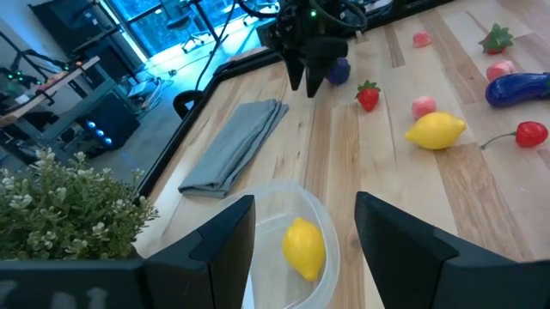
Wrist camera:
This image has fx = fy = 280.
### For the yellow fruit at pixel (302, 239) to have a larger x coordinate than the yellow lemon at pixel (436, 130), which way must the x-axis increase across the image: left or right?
Left.

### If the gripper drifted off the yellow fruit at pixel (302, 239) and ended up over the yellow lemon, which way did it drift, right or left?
Right.

